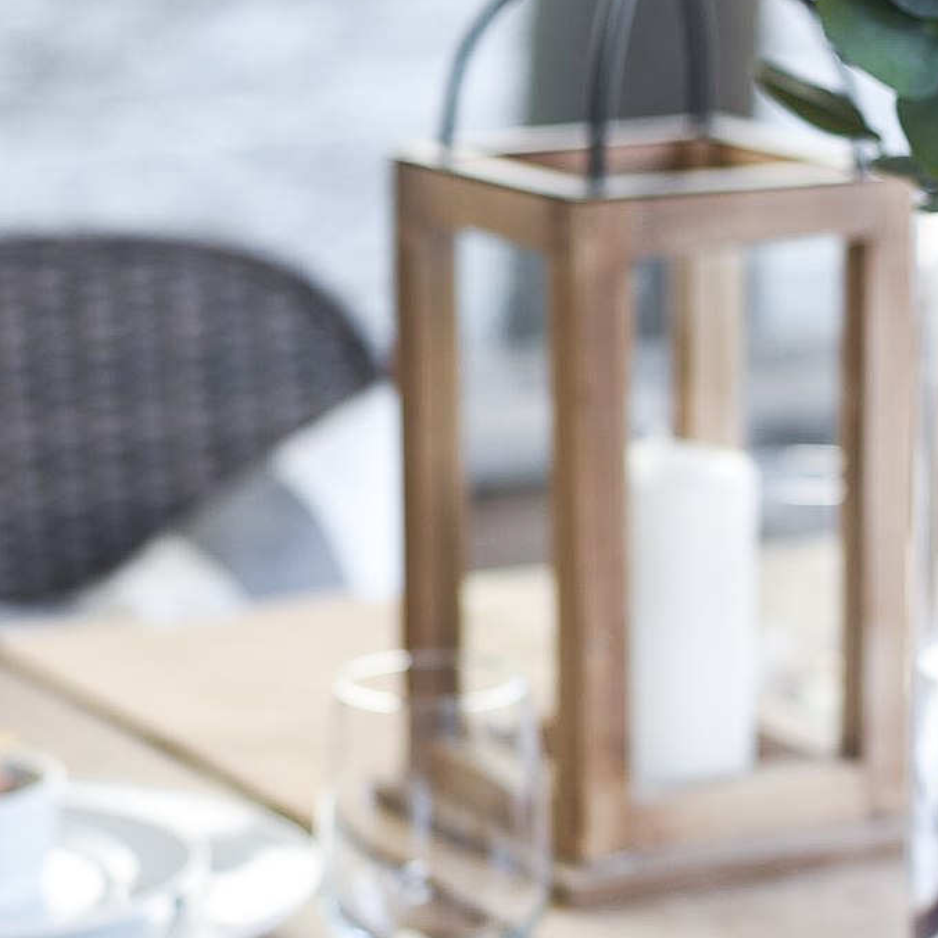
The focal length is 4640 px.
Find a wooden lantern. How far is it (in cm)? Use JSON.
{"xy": [587, 465], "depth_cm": 172.8}
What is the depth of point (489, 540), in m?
1.884
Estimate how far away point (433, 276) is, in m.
1.826
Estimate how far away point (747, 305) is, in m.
1.787
